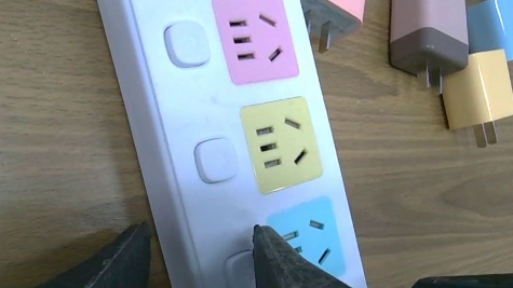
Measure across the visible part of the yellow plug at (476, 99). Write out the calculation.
Physical span ≈ 4.2 cm
Edges: (444, 106), (512, 93)
Span in the image = √((512 - 444)² + (106 - 93)²) = 69 px
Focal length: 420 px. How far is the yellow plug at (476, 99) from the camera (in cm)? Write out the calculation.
Depth = focal length × physical span / span in the image = 420 × 4.2 / 69 = 25.6 cm
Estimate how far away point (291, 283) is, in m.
0.092
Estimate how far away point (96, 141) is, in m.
0.159
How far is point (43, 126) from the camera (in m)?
0.150
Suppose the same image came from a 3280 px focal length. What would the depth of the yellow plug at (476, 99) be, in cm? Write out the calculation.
Depth = focal length × physical span / span in the image = 3280 × 4.2 / 69 = 199.7 cm
